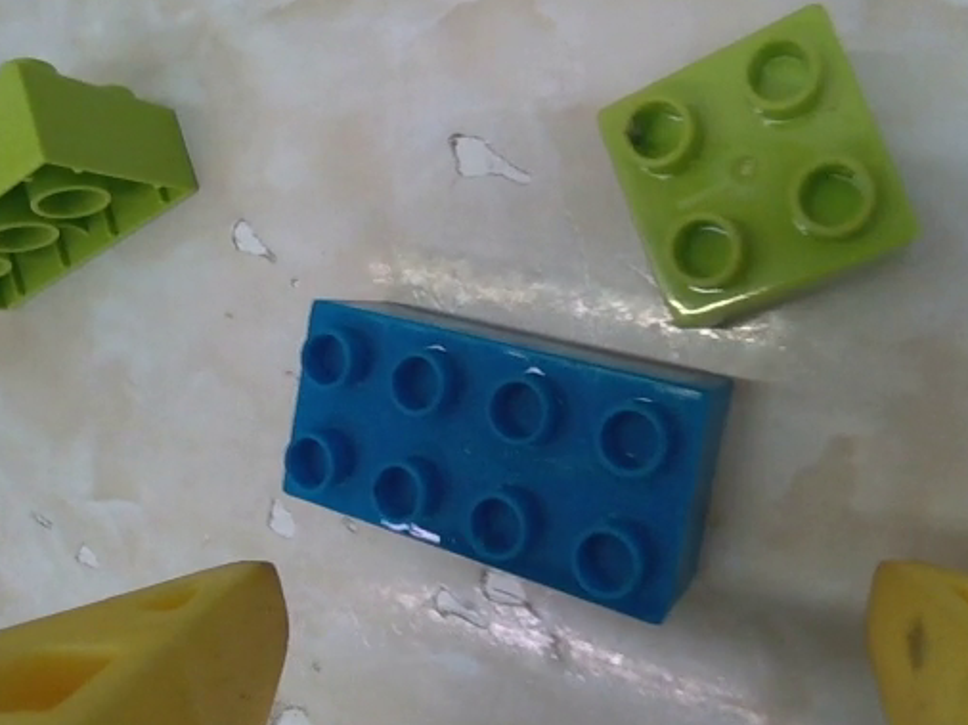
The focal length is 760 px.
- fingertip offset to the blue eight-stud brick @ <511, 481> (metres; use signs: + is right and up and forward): -0.009, 0.006, 0.015
